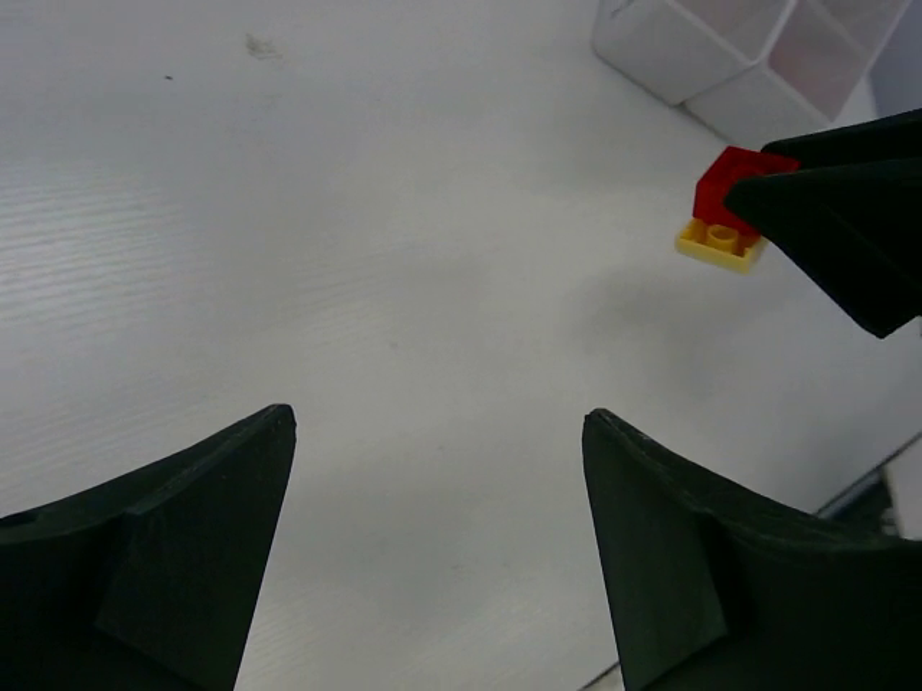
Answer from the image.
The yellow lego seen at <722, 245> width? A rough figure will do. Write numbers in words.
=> Eighteen millimetres.
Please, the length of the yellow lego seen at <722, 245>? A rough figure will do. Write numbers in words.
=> Thirty-six millimetres.
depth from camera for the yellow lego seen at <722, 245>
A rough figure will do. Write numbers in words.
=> Two hundred fifty-four millimetres.
